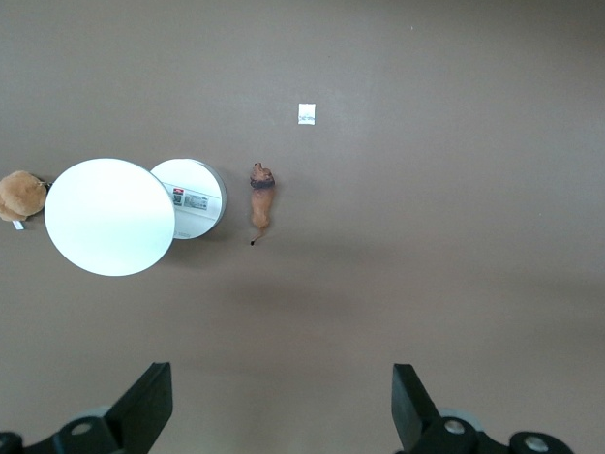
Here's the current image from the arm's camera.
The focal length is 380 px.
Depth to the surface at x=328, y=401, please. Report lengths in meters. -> That's 0.643m.
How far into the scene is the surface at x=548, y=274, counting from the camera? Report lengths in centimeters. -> The depth is 60.6cm.
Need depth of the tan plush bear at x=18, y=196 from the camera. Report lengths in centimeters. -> Somewhere near 53.8cm.
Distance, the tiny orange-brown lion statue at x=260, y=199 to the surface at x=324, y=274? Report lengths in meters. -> Approximately 0.166m.
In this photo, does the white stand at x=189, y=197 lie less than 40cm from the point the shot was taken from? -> no
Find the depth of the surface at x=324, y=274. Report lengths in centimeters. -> The surface at x=324, y=274 sits about 60.3cm away.
